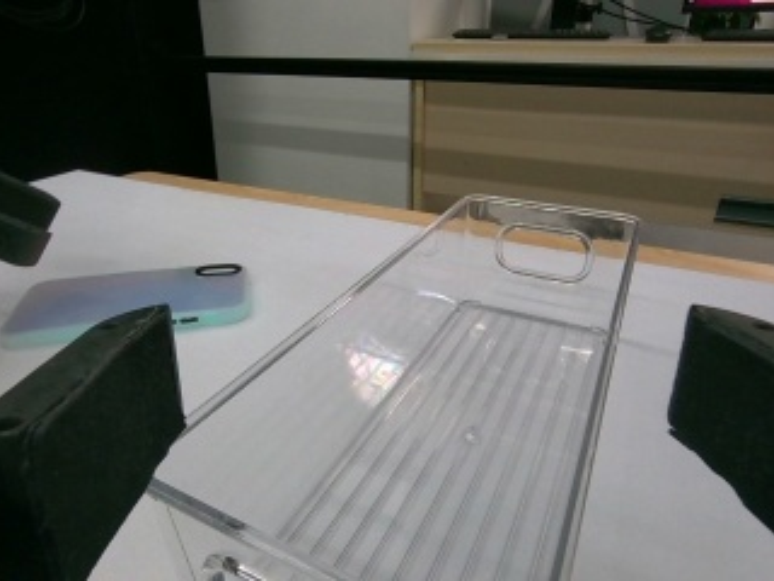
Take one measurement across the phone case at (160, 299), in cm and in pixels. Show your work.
True size: about 15.0 cm
Opposite edges: (10, 316), (246, 290)
Size in the image = sqrt((246 - 10)^2 + (316 - 290)^2) = 237 px
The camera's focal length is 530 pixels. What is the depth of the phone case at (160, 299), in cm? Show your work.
Distance = focal length * true size / size in the image = 530 * 15.0 / 237 = 33.5 cm
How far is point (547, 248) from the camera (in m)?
0.43
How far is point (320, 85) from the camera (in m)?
1.61
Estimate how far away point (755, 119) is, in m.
1.17
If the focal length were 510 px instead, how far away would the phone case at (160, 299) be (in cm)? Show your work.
Distance = focal length * true size / size in the image = 510 * 15.0 / 237 = 32.3 cm
